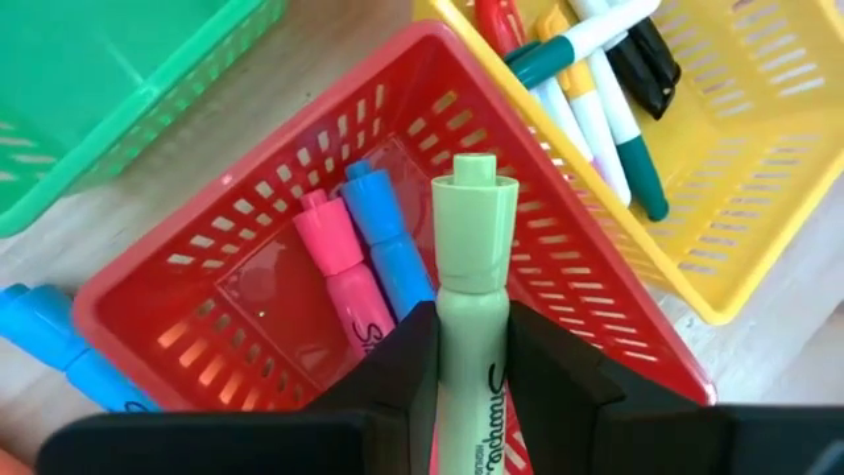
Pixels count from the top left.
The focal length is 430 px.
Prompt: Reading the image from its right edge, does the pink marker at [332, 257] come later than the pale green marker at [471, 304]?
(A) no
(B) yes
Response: B

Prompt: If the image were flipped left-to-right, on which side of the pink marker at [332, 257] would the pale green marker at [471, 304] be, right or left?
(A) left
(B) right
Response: A

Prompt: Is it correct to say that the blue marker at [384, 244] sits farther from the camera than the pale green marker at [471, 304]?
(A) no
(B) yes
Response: B

